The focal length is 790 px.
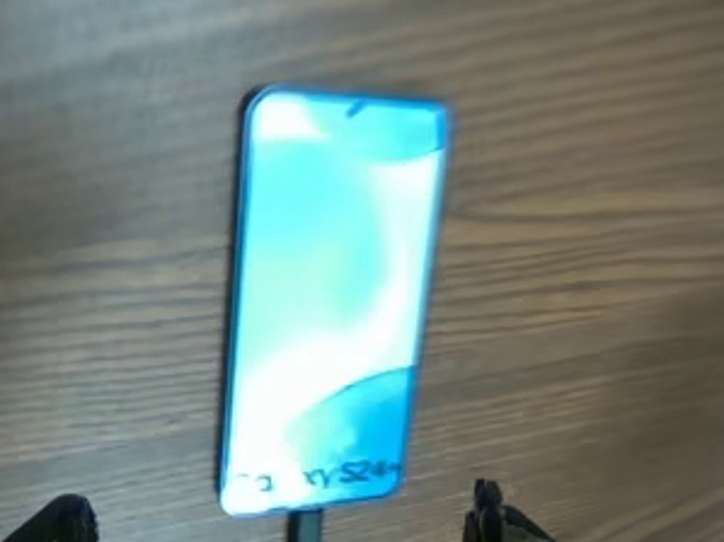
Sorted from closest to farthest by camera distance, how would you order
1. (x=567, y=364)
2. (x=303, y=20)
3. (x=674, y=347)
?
1. (x=303, y=20)
2. (x=567, y=364)
3. (x=674, y=347)

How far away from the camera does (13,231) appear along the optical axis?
239 millimetres

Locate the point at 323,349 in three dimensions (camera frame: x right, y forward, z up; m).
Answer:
(-0.015, 0.288, -0.029)

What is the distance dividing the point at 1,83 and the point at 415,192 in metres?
0.143

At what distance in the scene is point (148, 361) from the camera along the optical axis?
27.0 cm

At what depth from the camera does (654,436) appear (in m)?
0.391

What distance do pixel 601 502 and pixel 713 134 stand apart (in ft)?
0.582

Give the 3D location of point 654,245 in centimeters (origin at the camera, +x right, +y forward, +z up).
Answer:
(12.7, 35.5, 1.1)

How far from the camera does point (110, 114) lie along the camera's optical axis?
0.242 metres

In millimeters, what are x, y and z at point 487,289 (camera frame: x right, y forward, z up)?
(50, 324, -7)

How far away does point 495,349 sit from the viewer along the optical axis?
1.096 ft

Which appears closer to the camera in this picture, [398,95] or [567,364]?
[398,95]

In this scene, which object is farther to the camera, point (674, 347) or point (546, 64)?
point (674, 347)

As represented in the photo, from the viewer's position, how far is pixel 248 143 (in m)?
0.257

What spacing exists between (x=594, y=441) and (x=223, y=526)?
0.176 meters

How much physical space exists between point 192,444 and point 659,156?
22.5 centimetres

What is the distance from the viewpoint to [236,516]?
0.302 metres

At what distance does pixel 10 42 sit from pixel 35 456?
13.7 cm

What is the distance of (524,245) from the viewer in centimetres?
32.5

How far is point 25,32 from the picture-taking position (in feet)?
0.737

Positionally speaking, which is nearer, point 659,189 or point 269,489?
point 269,489

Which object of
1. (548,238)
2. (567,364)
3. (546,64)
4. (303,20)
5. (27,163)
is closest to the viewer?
(27,163)

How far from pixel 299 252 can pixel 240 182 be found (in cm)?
3.2
